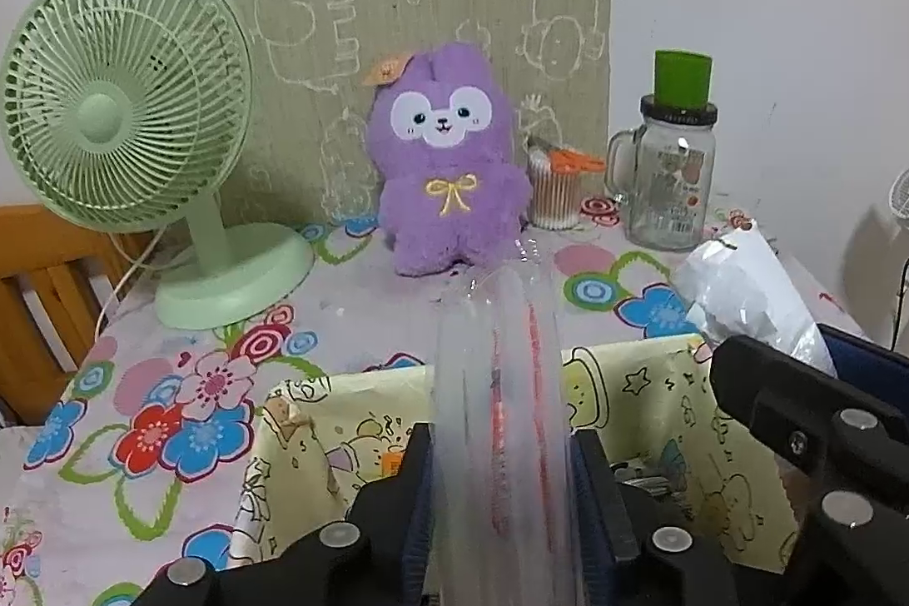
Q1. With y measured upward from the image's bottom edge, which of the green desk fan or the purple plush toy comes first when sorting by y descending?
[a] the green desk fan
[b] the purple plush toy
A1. [a]

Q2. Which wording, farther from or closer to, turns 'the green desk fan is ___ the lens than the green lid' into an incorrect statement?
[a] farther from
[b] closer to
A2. [a]

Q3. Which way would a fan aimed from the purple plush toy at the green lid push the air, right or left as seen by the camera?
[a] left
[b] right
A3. [b]

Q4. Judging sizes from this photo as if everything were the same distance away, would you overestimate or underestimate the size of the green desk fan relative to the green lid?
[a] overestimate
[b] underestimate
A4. [a]

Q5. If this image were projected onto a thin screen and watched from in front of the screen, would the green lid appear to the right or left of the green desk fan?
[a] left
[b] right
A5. [b]

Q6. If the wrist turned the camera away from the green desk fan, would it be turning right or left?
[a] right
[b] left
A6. [a]

